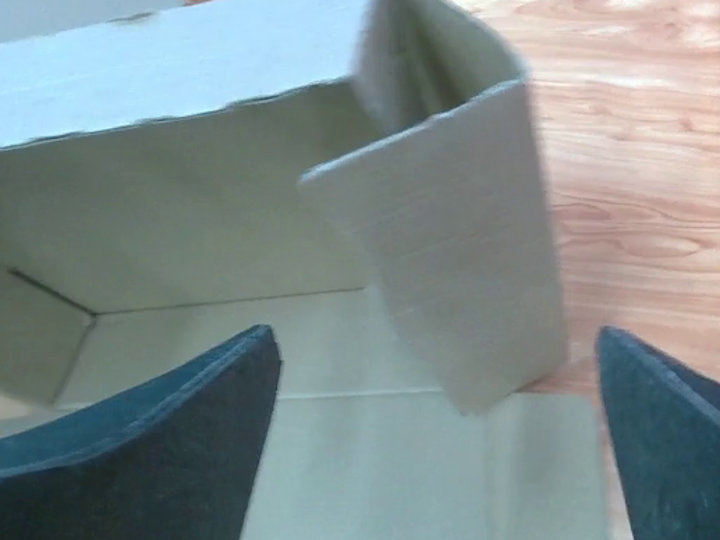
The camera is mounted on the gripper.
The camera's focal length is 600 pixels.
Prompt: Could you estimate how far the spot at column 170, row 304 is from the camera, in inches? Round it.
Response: Around 15 in

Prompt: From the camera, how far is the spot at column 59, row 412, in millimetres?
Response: Around 374 mm

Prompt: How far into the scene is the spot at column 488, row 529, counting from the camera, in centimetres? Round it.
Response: Around 28 cm

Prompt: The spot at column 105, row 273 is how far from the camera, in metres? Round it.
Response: Around 0.34 m

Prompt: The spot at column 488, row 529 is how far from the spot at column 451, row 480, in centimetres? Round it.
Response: Around 3 cm

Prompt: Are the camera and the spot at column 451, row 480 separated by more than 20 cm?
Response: Yes

